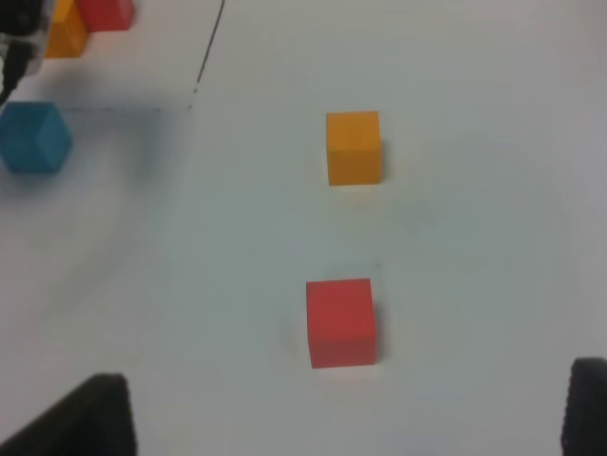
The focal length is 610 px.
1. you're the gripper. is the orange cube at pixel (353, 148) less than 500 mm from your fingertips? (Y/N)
Y.
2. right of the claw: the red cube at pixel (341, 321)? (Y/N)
Y.
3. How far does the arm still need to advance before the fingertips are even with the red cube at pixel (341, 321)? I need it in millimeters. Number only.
202
